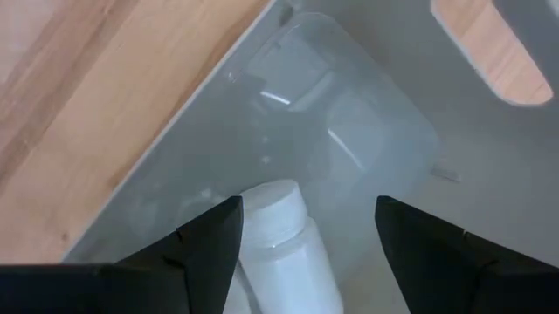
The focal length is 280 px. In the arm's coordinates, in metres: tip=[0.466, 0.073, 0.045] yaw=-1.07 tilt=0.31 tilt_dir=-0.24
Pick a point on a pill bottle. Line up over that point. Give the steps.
Pill bottle: at (284, 235)
Going straight down, the gripper lands at: (298, 196)
Offset right in the picture ≈ -0.007 m
Offset up in the picture ≈ -0.015 m
Picture right, in the arm's axes = (cos(yaw), sin(yaw)) = (cos(-1.07), sin(-1.07)) = (0.480, -0.877)
Picture up, in the arm's axes = (-sin(yaw), cos(yaw)) = (0.877, 0.480)
Move = offset right · picture right + offset up · picture up = -0.007 · (0.480, -0.877) + (-0.015) · (0.877, 0.480) = (-0.017, -0.001) m
New position = tip + move = (0.466, 0.073) + (-0.017, -0.001) = (0.449, 0.072) m
Length of the move = √((-0.017)² + (-0.001)²) = 0.017 m
Lined up before moving (within 0.02 m)? 0.017 < 0.02, so yes
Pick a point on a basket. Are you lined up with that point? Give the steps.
Basket: at (349, 123)
Going straight down, the gripper lands at: (298, 196)
Offset right in the picture ≈ 0.034 m
Offset up in the picture ≈ 0.031 m
Picture right, in the arm's axes = (cos(yaw), sin(yaw)) = (cos(-1.07), sin(-1.07)) = (0.480, -0.877)
Picture up, in the arm's axes = (-sin(yaw), cos(yaw)) = (0.877, 0.480)
Move = offset right · picture right + offset up · picture up = 0.034 · (0.480, -0.877) + 0.031 · (0.877, 0.480) = (0.044, -0.015) m
New position = tip + move = (0.466, 0.073) + (0.044, -0.015) = (0.510, 0.058) m
Length of the move = √(0.044² + (-0.015)²) = 0.046 m
Lined up (within 0.02 m)? 0.046 ≥ 0.02, so no
